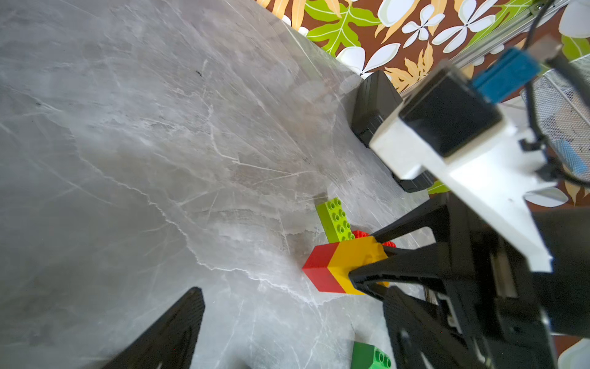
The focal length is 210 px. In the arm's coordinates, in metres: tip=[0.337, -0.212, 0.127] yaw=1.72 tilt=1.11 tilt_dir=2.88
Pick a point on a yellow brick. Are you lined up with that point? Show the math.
Yellow brick: pixel (357, 252)
Going straight down, the gripper lands at: (207, 301)
Error right in the picture ≈ 0.092 m
Error up in the picture ≈ 0.034 m
Picture right, in the arm's axes = (cos(yaw), sin(yaw)) = (cos(1.72), sin(1.72)) = (-0.149, 0.989)
Picture up, in the arm's axes = (-sin(yaw), cos(yaw)) = (-0.989, -0.149)
Move = error right × picture right + error up × picture up = 0.092 × (-0.149, 0.989) + 0.034 × (-0.989, -0.149) = (-0.047, 0.086) m
Goal = tip + move = (0.337, -0.212) + (-0.047, 0.086) = (0.290, -0.126) m
Distance to move = √((-0.047)² + 0.086²) = 0.098 m
Lined up (within 0.02 m)? 0.098 ≥ 0.02, so no
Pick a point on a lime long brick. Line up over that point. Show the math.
Lime long brick: pixel (332, 216)
Going straight down, the gripper lands at: (207, 301)
Error right in the picture ≈ 0.142 m
Error up in the picture ≈ 0.094 m
Picture right, in the arm's axes = (cos(yaw), sin(yaw)) = (cos(1.72), sin(1.72)) = (-0.149, 0.989)
Picture up, in the arm's axes = (-sin(yaw), cos(yaw)) = (-0.989, -0.149)
Move = error right × picture right + error up × picture up = 0.142 × (-0.149, 0.989) + 0.094 × (-0.989, -0.149) = (-0.114, 0.126) m
Goal = tip + move = (0.337, -0.212) + (-0.114, 0.126) = (0.223, -0.086) m
Distance to move = √((-0.114)² + 0.126²) = 0.170 m
Already lined up (within 0.02 m)? 0.170 ≥ 0.02, so no
